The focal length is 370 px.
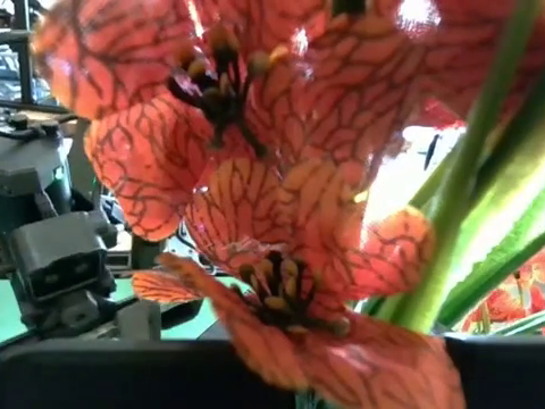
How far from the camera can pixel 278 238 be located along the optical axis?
0.076 m

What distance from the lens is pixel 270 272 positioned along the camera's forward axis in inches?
2.94

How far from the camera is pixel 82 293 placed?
9.51 inches

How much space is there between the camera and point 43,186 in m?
0.248

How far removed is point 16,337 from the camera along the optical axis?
0.768ft

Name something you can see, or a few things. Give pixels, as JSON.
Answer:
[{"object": "blossoms", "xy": [254, 227]}]

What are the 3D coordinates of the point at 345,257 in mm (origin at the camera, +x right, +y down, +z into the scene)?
(14, 10, 72)

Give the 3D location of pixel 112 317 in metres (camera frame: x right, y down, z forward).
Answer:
(-0.109, 0.077, 0.252)

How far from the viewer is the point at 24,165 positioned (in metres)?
0.244

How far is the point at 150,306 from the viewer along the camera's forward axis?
25.6 cm

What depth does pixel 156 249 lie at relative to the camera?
22.80 inches
